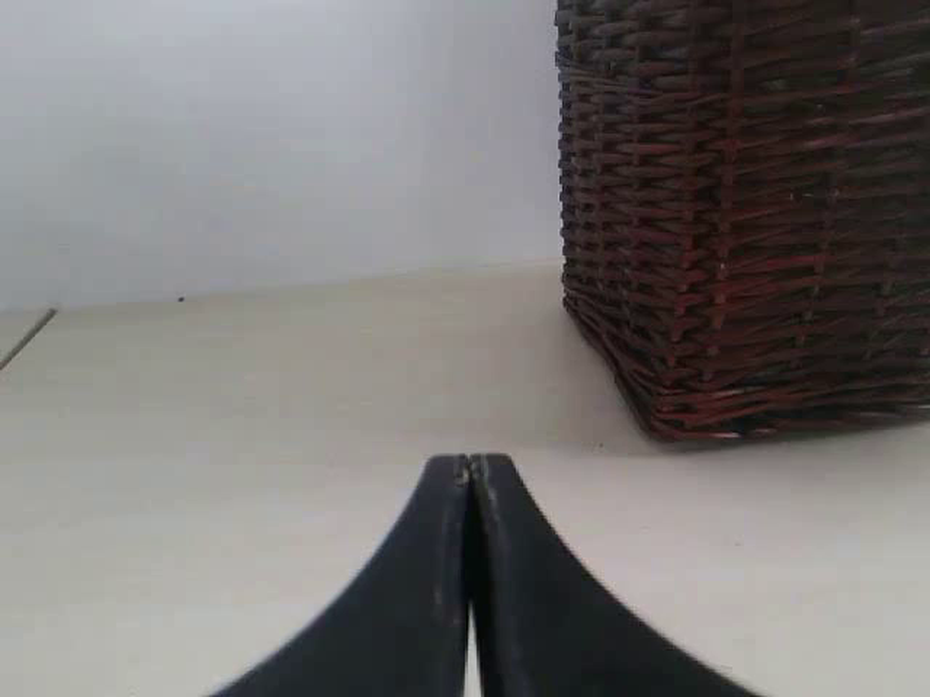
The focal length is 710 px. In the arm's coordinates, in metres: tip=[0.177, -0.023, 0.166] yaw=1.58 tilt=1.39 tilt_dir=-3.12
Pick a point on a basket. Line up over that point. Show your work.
Basket: pixel (741, 218)
Spot straight below the gripper: below the picture
Error right in the picture ≈ 0.136 m
Error up in the picture ≈ 0.247 m
Picture right, in the arm's axes = (cos(yaw), sin(yaw)) = (cos(1.58), sin(1.58)) = (-0.009, 1.000)
Picture up, in the arm's axes = (-sin(yaw), cos(yaw)) = (-1.000, -0.009)
Move = error right × picture right + error up × picture up = 0.136 × (-0.009, 1.000) + 0.247 × (-1.000, -0.009) = (-0.248, 0.134) m
Target = tip + move = (0.177, -0.023) + (-0.248, 0.134) = (-0.071, 0.111) m
Distance to move = √((-0.248)² + 0.134²) = 0.282 m
Lined up before moving (within 0.02 m)? 0.282 ≥ 0.02, so no
